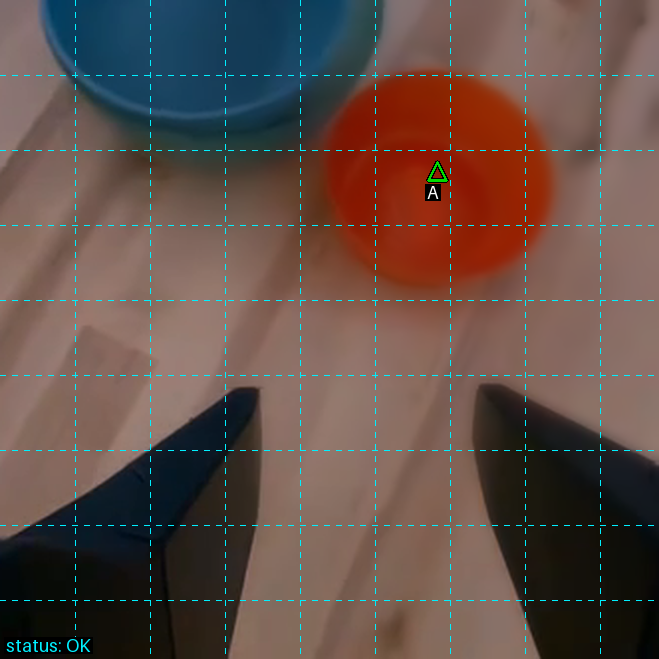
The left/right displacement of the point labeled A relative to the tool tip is 0.071 metres right.
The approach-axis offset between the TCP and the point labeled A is 0.276 metres.
